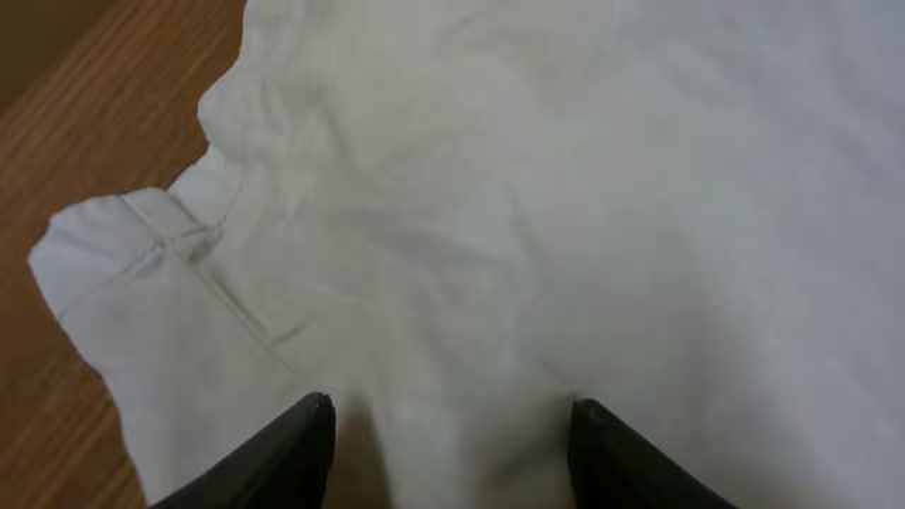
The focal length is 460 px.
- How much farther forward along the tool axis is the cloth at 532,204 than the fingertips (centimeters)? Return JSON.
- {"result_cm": 4.3}
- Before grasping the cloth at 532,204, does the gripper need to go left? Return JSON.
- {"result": false}
